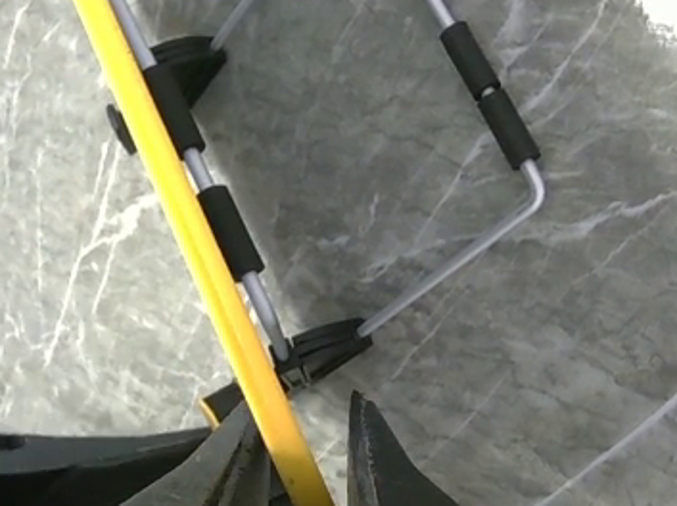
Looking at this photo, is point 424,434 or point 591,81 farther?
point 424,434

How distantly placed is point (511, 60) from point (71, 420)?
397 millimetres

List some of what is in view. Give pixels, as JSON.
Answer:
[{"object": "wire stand", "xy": [466, 133]}]

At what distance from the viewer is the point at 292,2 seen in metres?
0.324

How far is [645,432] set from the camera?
0.236 m

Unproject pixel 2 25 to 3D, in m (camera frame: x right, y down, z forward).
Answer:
(-0.222, -0.149, 0.508)

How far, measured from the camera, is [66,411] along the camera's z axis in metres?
0.517

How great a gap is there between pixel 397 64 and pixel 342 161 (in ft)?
0.151

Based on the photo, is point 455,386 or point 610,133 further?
point 455,386

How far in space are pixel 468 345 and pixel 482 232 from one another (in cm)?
4.3

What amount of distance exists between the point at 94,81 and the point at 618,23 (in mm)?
305

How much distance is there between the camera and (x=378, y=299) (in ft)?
1.011

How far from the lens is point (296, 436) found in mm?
121

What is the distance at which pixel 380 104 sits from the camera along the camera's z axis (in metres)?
0.297

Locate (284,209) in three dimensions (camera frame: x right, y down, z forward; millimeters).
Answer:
(-24, -19, 341)

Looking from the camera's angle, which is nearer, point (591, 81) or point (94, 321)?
point (591, 81)

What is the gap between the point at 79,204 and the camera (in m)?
0.466

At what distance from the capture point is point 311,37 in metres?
0.319
